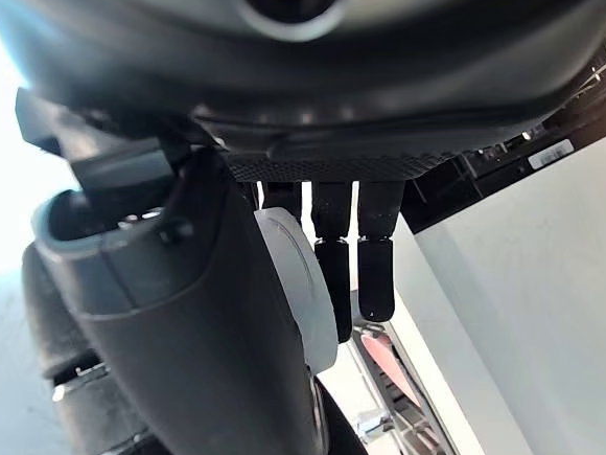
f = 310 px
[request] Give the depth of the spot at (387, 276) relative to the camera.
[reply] 15.2 cm
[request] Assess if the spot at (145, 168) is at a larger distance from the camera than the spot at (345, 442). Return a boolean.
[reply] False
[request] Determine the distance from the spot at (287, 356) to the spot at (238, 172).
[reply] 5.0 cm
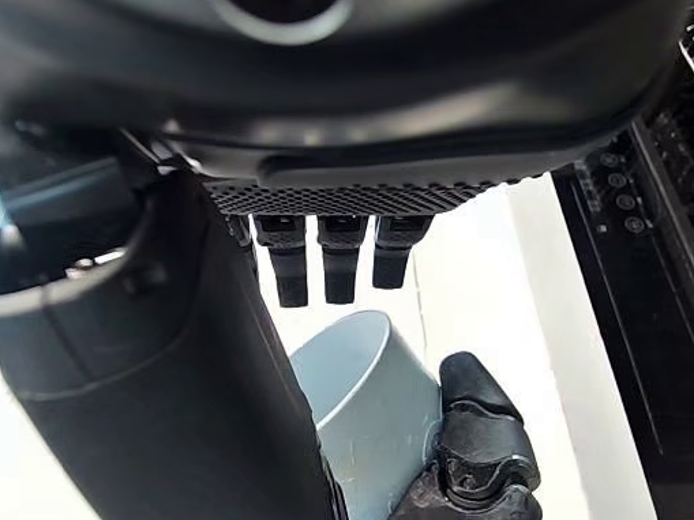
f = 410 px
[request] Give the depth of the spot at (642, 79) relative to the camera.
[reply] 5.4 cm
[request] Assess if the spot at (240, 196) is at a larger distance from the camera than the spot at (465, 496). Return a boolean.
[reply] False
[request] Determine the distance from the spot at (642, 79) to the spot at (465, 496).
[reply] 10.4 cm
